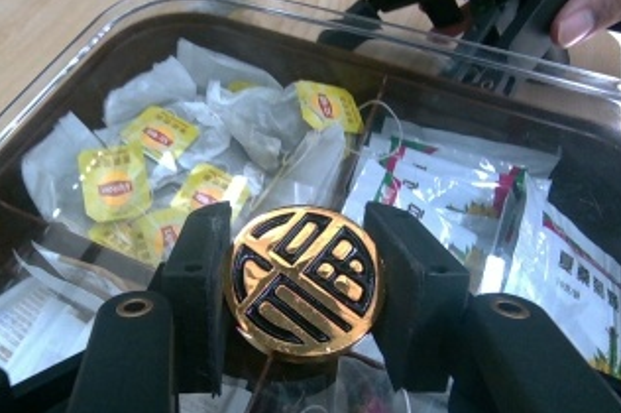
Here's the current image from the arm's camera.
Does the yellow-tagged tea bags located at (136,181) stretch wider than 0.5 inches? Yes.
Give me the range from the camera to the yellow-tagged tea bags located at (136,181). About 18.3 centimeters from the camera.
